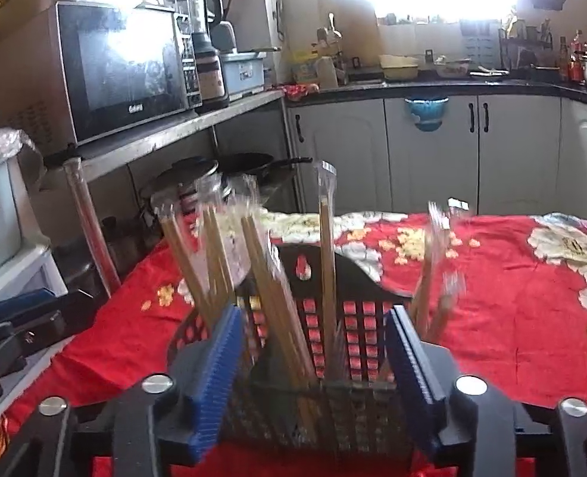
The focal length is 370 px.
What distance separates the chopsticks at (326, 262) from the grey microwave oven at (109, 72)?
Answer:
595 mm
is the chopsticks at (326, 262) more distant from the lens than the grey microwave oven at (109, 72)
Answer:
no
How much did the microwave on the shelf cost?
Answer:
Can't tell from the photo.
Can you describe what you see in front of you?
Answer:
A dark slotted basket holding several slender sticks with clear tips stands on a red floral cloth between two blue gripper fingers, with a microwave on a shelf and kitchen cabinets behind.
Taking depth into account, what's the distance between the point at (317, 405) and pixel (363, 292)?
Answer:
86 mm
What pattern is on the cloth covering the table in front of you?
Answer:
A floral pattern.
